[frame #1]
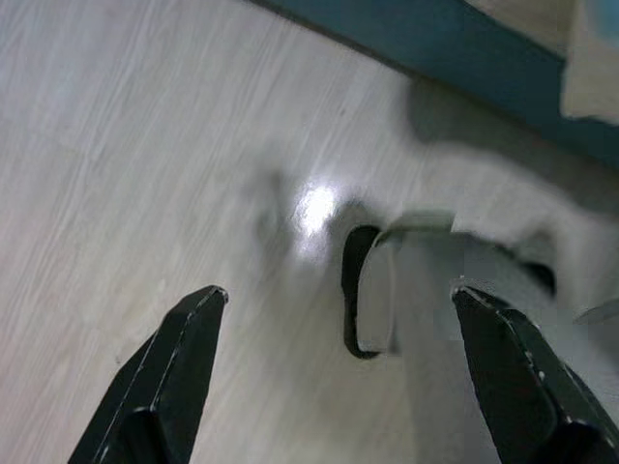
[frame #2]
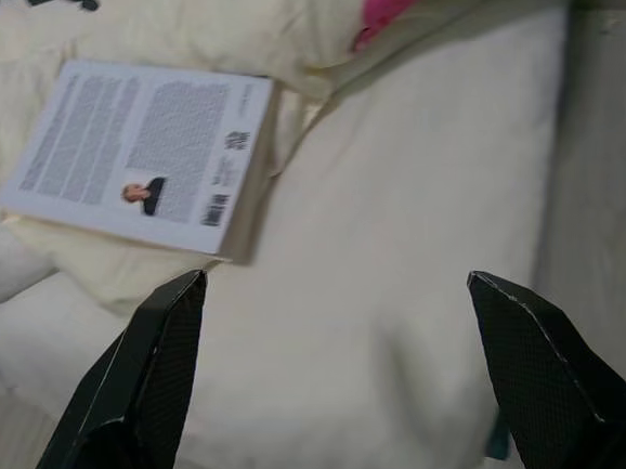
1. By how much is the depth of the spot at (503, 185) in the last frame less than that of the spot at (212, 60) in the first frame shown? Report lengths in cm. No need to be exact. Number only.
26
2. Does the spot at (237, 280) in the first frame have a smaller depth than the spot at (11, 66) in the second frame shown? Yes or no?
no
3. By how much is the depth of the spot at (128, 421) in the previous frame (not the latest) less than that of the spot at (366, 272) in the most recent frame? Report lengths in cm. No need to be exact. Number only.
23
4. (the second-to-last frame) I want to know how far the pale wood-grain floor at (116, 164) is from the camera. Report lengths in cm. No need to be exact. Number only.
56
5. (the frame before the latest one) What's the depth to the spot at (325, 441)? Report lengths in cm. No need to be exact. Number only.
58
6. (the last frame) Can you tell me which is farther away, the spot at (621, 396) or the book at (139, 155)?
book at (139, 155)
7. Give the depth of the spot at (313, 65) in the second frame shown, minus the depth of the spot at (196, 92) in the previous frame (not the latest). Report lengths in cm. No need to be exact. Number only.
-25
